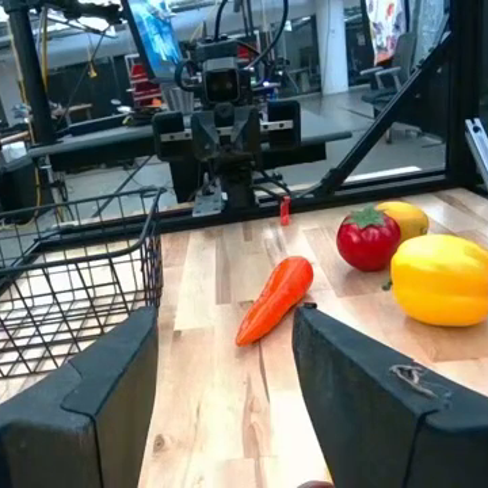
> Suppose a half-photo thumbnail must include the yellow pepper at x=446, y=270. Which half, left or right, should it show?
Right.
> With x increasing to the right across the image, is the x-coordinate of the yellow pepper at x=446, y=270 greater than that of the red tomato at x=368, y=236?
Yes.
